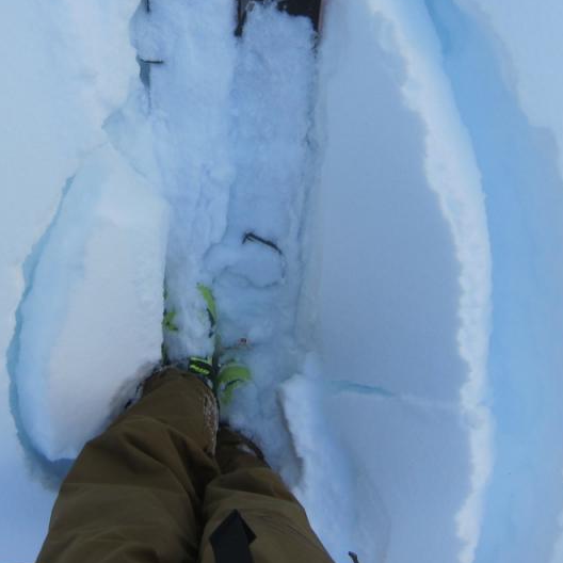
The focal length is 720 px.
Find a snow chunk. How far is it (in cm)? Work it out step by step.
Pixel: (92, 307)
Endpoints: (54, 460), (124, 161)
Size in the image = √((124 - 54)² + (460 - 161)²) = 307 px
Physical size ≈ 48.0 cm
Depth = focal length · physical size / size in the image = 720 · 48.0 / 307 = 112.6 cm
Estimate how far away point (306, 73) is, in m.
1.246
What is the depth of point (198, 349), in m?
1.359
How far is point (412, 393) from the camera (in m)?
1.148
